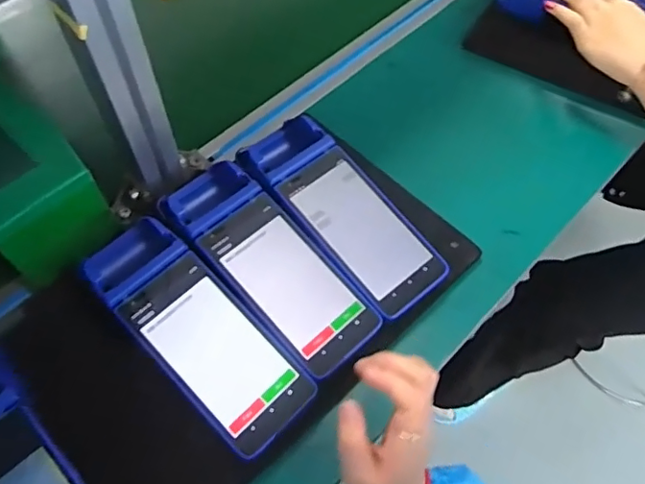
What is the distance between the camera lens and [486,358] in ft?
2.880

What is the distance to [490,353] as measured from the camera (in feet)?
2.853

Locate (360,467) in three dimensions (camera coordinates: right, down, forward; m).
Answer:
(0.025, 0.147, 0.358)

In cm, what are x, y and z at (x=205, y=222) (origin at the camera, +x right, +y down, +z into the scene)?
(-10.2, -1.7, 48.0)

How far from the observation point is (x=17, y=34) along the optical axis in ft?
2.237

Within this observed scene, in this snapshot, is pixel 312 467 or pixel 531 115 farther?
pixel 531 115

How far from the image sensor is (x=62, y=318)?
0.488 metres

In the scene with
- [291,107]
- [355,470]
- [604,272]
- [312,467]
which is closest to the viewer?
[355,470]

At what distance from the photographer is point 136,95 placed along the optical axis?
0.430m

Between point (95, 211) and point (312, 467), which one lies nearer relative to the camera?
point (312, 467)

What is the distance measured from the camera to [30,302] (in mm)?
499

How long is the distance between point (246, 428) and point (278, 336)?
0.076 metres

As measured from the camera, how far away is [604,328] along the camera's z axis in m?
0.784

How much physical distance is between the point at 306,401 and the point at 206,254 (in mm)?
148

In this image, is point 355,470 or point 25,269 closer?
point 355,470

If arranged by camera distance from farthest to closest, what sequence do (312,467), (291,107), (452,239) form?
(291,107), (452,239), (312,467)

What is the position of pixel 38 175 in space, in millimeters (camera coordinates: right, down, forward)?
(-227, -53, 438)

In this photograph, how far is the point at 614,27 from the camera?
1.878ft

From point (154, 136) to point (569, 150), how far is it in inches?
17.36

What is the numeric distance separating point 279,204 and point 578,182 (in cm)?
32.0

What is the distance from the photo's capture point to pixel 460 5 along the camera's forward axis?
0.722 metres

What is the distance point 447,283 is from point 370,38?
34.5 centimetres

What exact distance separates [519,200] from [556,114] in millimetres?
150
